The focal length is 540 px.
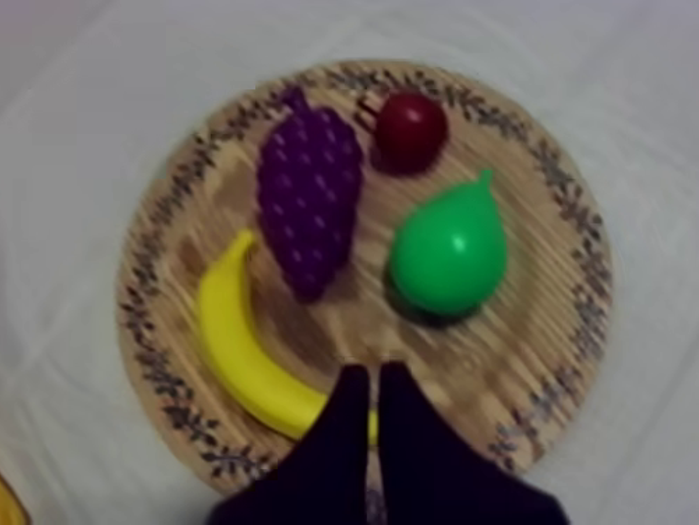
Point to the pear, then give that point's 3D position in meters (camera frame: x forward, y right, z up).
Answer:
(449,252), at (0.287, 0.054, 0.006)

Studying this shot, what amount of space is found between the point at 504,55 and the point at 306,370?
296 mm

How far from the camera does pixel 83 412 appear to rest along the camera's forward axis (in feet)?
1.10

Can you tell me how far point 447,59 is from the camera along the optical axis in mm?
414

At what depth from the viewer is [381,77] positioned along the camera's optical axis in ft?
1.28

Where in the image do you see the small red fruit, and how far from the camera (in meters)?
[410,130], 0.335 meters

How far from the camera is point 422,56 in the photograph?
417 millimetres

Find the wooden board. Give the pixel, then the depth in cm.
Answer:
(572, 224), 34.0 cm

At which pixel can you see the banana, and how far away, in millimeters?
(242, 342), 303 millimeters

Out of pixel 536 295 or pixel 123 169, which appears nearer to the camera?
pixel 536 295

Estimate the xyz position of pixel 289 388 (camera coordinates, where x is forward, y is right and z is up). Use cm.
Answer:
(29.1, -3.3, -6.9)

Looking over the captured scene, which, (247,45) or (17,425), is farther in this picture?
(247,45)

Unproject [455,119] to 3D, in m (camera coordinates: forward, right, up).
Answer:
(0.382, 0.077, 0.105)

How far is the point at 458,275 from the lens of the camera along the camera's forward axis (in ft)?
0.94

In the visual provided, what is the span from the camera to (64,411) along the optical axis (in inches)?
13.27

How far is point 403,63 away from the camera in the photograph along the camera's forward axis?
0.40 metres

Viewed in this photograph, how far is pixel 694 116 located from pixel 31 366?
56.9cm

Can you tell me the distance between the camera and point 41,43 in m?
0.44

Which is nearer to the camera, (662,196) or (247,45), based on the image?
(662,196)

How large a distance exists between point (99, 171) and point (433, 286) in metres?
0.29

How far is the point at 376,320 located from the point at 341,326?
2.2 centimetres
